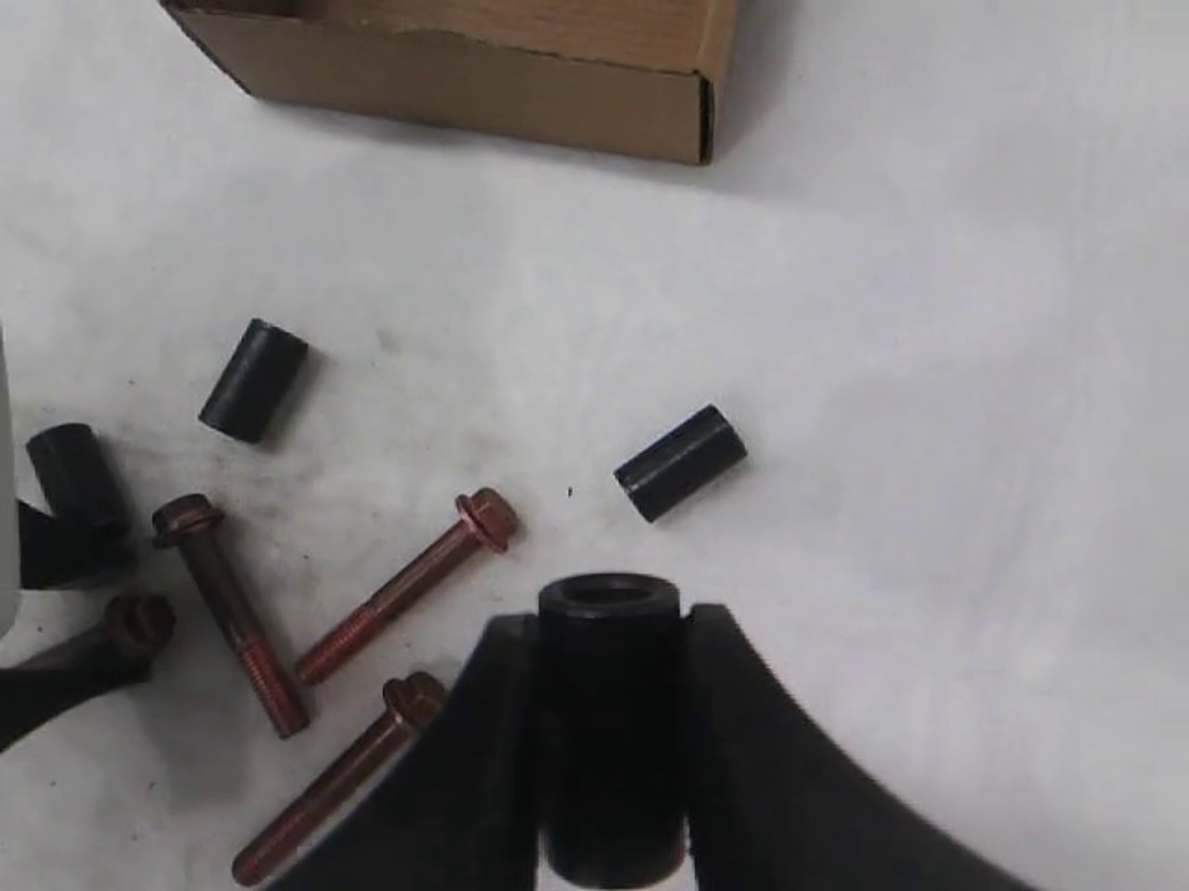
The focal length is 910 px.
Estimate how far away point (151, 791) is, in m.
0.247
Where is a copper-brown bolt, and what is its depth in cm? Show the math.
Location: (489, 520)
Opposite edges: (343, 666), (504, 501)
Span in pixels = √((504 - 343)² + (666 - 501)²) = 231 px
Actual span ≈ 6.3 cm
Distance from the camera = focal length × actual span / span in pixels = 910 × 6.3 / 231 = 24.8 cm
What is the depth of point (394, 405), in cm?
25.7
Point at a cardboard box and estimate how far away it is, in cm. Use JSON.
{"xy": [608, 75], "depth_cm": 22.2}
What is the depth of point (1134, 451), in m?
0.234
